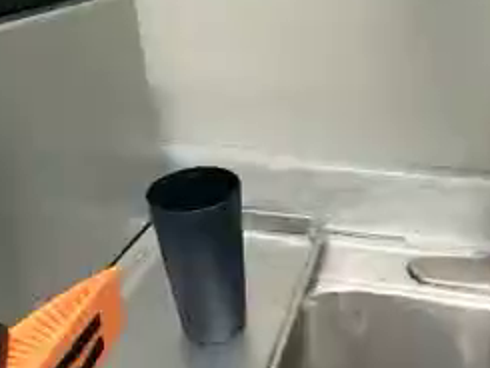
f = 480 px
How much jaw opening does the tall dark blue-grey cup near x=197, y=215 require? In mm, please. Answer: 71 mm
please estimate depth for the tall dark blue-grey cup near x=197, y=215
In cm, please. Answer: 41.1 cm
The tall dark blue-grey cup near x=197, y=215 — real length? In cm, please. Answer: 17.8 cm
